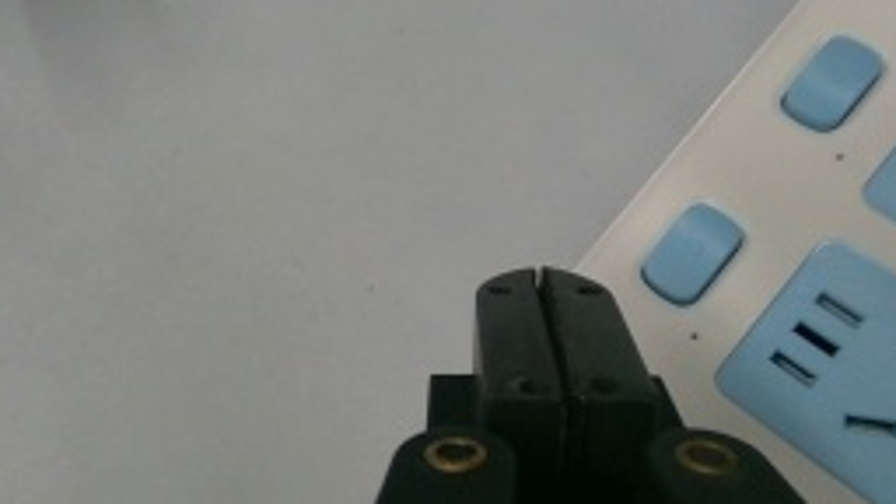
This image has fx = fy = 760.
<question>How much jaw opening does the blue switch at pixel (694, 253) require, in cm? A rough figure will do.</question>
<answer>approximately 1 cm</answer>
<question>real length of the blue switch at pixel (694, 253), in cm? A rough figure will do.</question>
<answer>approximately 2 cm</answer>
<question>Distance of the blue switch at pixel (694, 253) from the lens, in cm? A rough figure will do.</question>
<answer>approximately 13 cm</answer>
